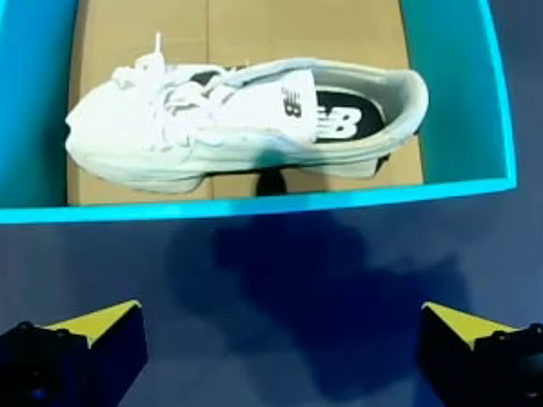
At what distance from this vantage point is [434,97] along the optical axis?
32.9 centimetres

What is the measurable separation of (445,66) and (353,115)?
0.099m

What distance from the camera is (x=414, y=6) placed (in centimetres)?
33.5

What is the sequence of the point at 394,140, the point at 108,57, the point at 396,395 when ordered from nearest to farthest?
the point at 394,140 → the point at 108,57 → the point at 396,395

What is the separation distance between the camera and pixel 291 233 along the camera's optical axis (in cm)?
35.9

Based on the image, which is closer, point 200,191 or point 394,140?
point 394,140

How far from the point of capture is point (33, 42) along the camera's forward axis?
0.830ft

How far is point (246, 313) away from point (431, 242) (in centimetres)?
20.1

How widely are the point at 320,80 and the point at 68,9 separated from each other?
264mm

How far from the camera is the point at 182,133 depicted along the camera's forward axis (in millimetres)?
258

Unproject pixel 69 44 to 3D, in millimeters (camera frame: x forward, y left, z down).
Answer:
(326, 208, -157)

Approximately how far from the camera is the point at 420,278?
373mm

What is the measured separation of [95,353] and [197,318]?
0.285 m

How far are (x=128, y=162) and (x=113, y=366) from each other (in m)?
0.213

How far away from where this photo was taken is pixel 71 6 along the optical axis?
1.037ft

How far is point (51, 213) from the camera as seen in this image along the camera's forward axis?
203mm

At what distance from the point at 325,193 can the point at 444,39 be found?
204 millimetres

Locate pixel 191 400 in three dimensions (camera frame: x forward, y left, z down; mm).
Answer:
(350, 82, 204)

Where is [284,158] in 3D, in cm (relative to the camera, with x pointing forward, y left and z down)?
(26.5, -0.9, -3.1)

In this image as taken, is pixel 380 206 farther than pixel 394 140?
Yes

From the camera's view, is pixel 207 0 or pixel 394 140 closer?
pixel 394 140

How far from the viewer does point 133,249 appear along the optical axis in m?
0.344

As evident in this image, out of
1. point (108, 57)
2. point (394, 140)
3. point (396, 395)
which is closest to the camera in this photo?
point (394, 140)
